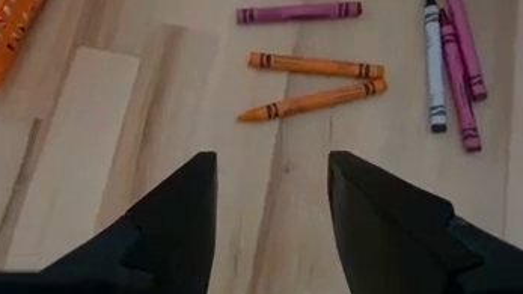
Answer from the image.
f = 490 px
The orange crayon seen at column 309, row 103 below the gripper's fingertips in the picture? no
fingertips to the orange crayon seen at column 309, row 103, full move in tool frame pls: 3.3 cm right, 5.0 cm down and 17.7 cm forward
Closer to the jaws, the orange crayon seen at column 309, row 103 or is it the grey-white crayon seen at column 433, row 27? orange crayon
